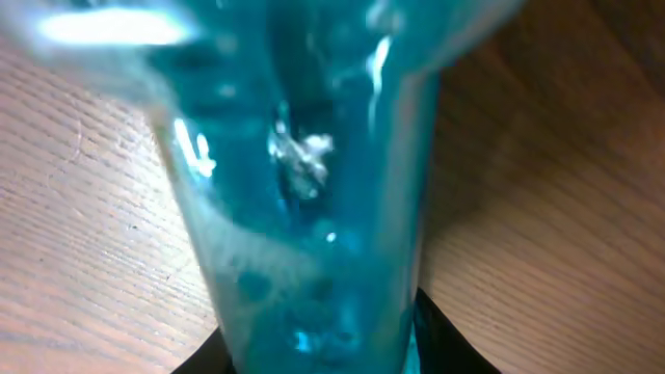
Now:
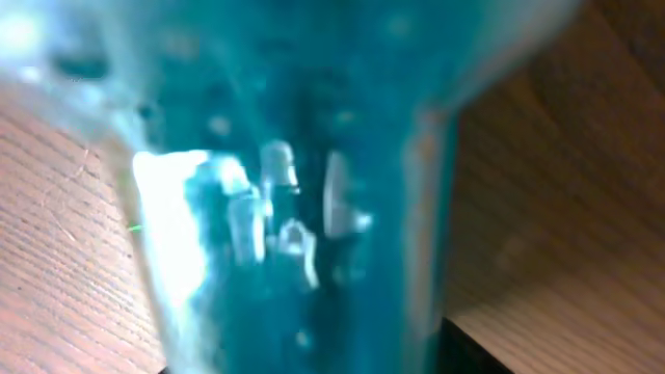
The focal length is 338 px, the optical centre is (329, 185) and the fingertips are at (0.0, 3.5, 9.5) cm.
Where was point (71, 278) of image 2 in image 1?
[85, 249]
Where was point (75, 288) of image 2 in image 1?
[91, 257]
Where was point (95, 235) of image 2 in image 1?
[100, 210]
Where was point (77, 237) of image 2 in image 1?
[84, 213]
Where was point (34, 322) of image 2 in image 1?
[60, 288]
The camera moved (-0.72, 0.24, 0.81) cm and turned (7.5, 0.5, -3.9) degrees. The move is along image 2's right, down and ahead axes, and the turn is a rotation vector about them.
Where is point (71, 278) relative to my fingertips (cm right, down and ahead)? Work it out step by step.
Same point in image 1: (85, 249)
Lens distortion: small
Corrected for the turn = (85, 249) rotated by (-7.5, -0.5, 3.9) degrees = (67, 279)
Disparity in x = 67 - 71 = -4 px, too small to triangulate
Depth by eye ≈ 10.5 cm
Right of the camera = (x - centre x) · depth / focal length = (71 - 329) · 10.5 / 338 = -8.0 cm
Down from the camera = (y - centre y) · depth / focal length = (278 - 185) · 10.5 / 338 = 2.9 cm
Offset = (right, down, depth) - fingertips = (-8.0, 2.9, 10.5) - (0.0, 3.5, 9.5) = (-8.0, -0.6, 1.0) cm
Between the fingers? no
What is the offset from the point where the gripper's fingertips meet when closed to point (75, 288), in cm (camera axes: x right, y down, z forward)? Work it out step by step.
Same point in image 1: (91, 257)
Lens distortion: small
Corrected for the turn = (91, 257) rotated by (-7.5, -0.5, 3.9) degrees = (72, 288)
Disparity in x = 72 - 75 = -3 px, too small to triangulate
Depth by eye ≈ 10.7 cm
Right of the camera = (x - centre x) · depth / focal length = (75 - 329) · 10.7 / 338 = -8.0 cm
Down from the camera = (y - centre y) · depth / focal length = (288 - 185) · 10.7 / 338 = 3.3 cm
Offset = (right, down, depth) - fingertips = (-8.0, 3.3, 10.7) - (0.0, 3.5, 9.5) = (-8.0, -0.2, 1.2) cm
Between the fingers? no
